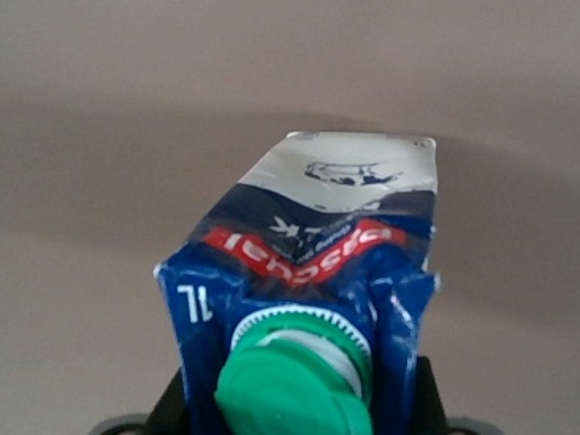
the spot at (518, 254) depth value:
36.4cm
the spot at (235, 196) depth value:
20.0cm
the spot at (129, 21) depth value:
33.8cm
